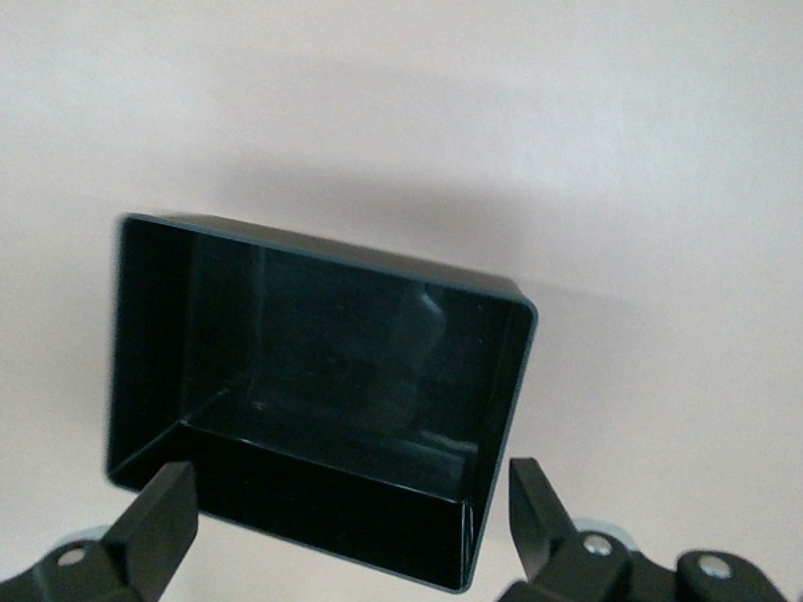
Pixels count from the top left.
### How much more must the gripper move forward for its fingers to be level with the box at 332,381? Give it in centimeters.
32.6 cm more.

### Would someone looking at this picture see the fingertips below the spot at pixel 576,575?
No.

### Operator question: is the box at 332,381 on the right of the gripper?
No

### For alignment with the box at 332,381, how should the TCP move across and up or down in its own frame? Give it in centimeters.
Move 3.9 cm left and 7.8 cm down.

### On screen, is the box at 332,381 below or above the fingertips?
In the picture, the box at 332,381 is above the fingertips.

